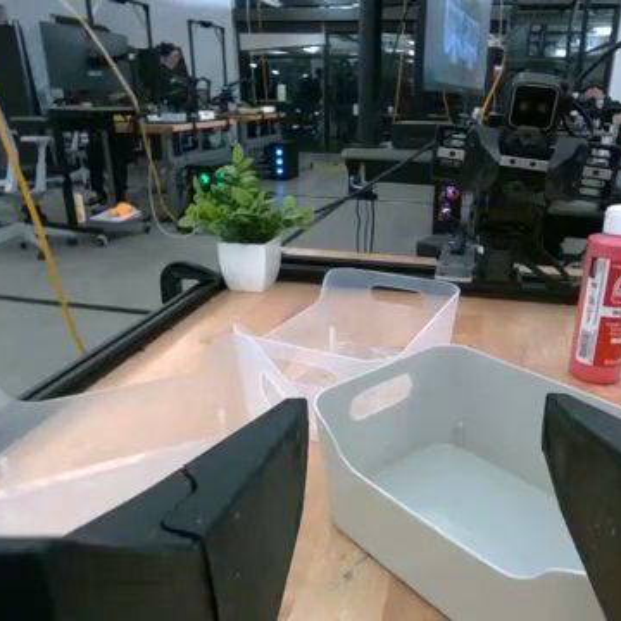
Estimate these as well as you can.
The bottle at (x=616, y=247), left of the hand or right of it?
right
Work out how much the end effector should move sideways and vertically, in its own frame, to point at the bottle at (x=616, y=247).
0.201 m to the right, then 0.052 m down
